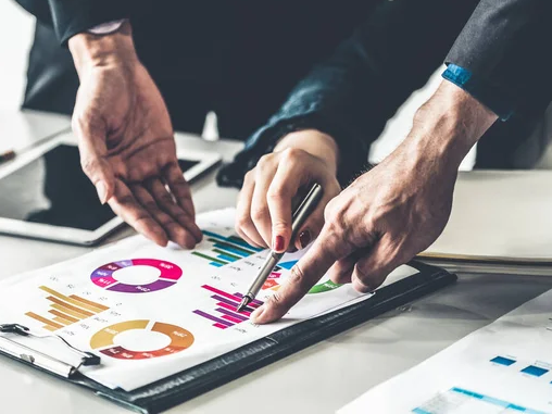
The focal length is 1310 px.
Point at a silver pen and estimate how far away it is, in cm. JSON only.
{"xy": [278, 255], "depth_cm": 111.3}
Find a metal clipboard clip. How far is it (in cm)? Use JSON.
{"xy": [37, 354], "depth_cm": 97.8}
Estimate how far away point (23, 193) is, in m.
1.322
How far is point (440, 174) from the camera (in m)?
1.056
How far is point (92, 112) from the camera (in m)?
1.312
